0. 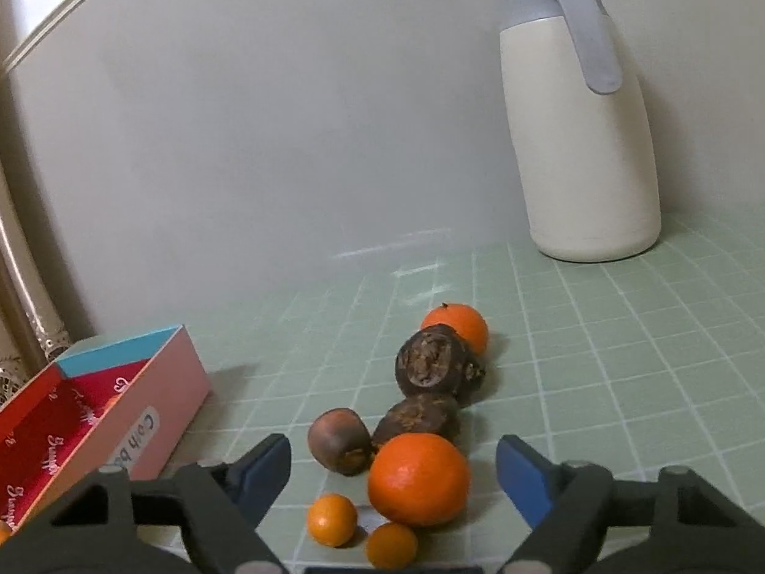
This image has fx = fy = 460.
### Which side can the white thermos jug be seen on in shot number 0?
Right

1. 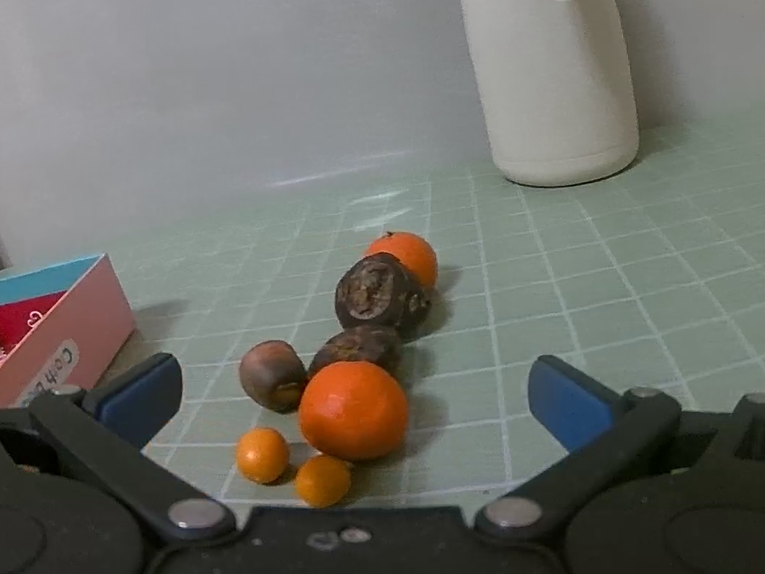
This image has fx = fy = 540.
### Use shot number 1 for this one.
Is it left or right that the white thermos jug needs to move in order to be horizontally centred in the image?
Left

